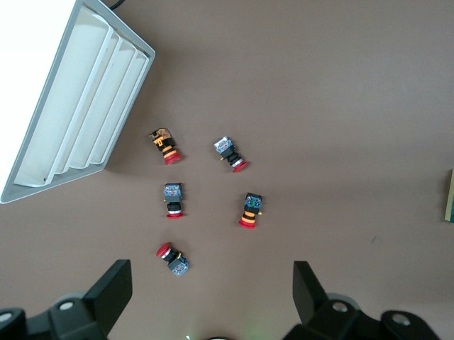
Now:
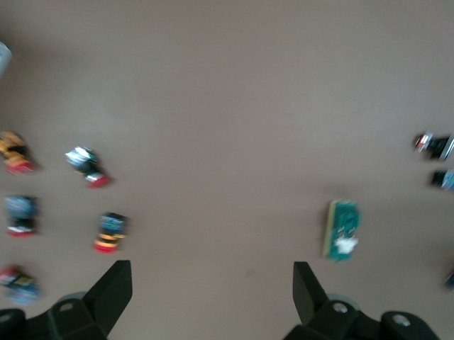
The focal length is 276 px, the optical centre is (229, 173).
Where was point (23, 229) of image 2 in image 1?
[177, 212]
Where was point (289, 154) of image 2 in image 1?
[412, 128]
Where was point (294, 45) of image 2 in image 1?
[419, 19]
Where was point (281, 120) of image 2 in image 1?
[404, 96]
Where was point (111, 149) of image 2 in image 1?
[246, 136]
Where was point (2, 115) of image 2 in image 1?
[151, 112]
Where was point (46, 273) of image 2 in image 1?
[194, 248]
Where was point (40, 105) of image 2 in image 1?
[183, 100]
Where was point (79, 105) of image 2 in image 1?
[216, 98]
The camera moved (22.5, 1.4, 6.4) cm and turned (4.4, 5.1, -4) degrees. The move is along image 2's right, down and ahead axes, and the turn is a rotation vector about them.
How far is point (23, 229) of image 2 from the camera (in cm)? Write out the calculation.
In image 1: (177, 212)
Lens distortion: small
With the camera's turn undone = (177, 212) rotated by (-4.4, -5.1, 4) degrees = (147, 230)
Shift in x = 147 − 23 = 124 px
Pixels from centre = 147 − 229 = -82 px
Depth = (focal length × move right − pixels from centre × move ahead) / shift = (276 × 22.5 − (-82) × 6.4) / 124 = (6210 − (-524.8)) / 124 = 6734.8 / 124 = 54.3 cm
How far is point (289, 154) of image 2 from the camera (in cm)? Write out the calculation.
In image 1: (412, 128)
Lens distortion: small
With the camera's turn undone = (412, 128) rotated by (-4.4, -5.1, 4) degrees = (379, 163)
Shift in x = 379 − 289 = 90 px
Pixels from centre = 379 − 229 = 150 px
Depth = (focal length × move right − pixels from centre × move ahead) / shift = (276 × 22.5 − 150 × 6.4) / 90 = (6210 − 960) / 90 = 5250 / 90 = 58.3 cm
